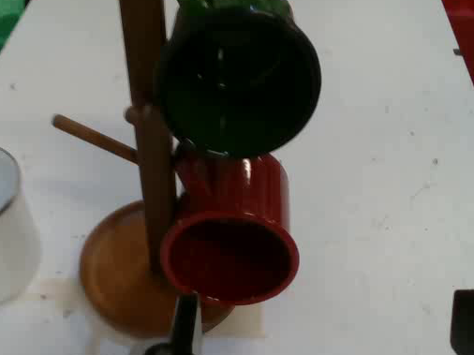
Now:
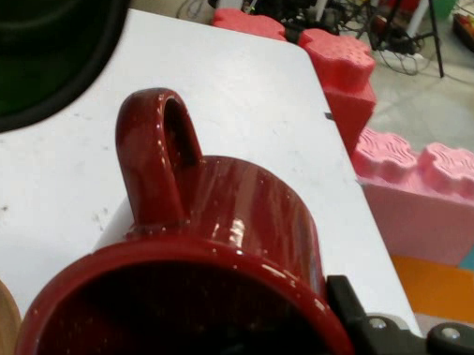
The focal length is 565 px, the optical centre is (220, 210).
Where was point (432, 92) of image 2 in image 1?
out of view
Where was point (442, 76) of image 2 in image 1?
out of view
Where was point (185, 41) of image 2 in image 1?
[324, 1]
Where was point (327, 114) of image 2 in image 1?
[455, 51]
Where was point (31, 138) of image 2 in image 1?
hidden
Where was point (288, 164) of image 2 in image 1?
[420, 105]
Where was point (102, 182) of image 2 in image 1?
hidden
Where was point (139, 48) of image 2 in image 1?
hidden
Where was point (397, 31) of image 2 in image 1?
out of view
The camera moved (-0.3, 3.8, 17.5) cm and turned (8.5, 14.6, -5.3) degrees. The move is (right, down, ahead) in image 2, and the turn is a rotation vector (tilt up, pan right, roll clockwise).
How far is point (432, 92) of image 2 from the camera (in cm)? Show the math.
Same point in image 1: out of view, so can't triangulate
Estimated depth ≈ 231.5 cm
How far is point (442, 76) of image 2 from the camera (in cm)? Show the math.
Same point in image 1: out of view, so can't triangulate
Estimated depth ≈ 246.3 cm
